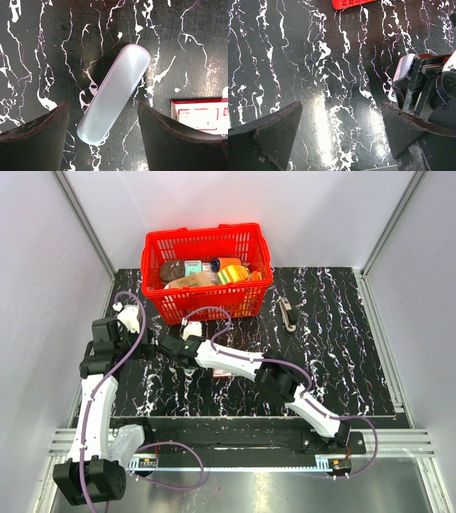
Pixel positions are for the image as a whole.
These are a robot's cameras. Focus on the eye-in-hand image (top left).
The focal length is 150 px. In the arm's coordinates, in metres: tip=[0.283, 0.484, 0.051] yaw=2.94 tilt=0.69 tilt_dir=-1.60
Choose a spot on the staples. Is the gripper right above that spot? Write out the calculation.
Staples: pixel (203, 115)
Spot straight below the gripper: (104, 107)
Offset right in the picture: about 0.108 m
Offset up in the picture: about -0.018 m
Picture right, in the arm's axes = (cos(yaw), sin(yaw)) = (cos(2.94), sin(2.94)) = (-0.980, 0.200)
Picture up, in the arm's axes = (-sin(yaw), cos(yaw)) = (-0.200, -0.980)
Move = offset right * picture right + offset up * picture up = 0.108 * (-0.980, 0.200) + (-0.018) * (-0.200, -0.980) = (-0.102, 0.039) m
Goal = tip + move = (0.283, 0.484) + (-0.102, 0.039) = (0.181, 0.523) m
Length of the move = sqrt((-0.102)^2 + 0.039^2) = 0.109 m
Lined up (within 0.02 m)? 0.109 >= 0.02, so no
